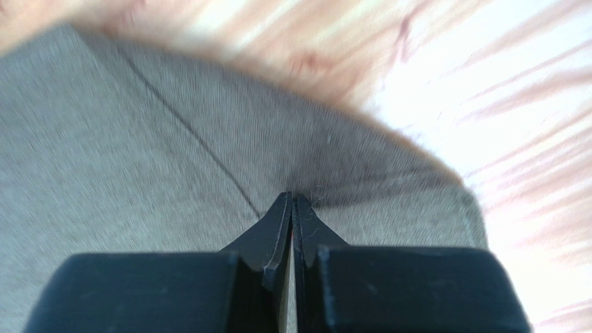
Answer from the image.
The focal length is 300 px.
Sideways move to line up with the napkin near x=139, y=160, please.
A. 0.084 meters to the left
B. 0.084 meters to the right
A

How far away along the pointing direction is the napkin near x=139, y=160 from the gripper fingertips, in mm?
25 millimeters

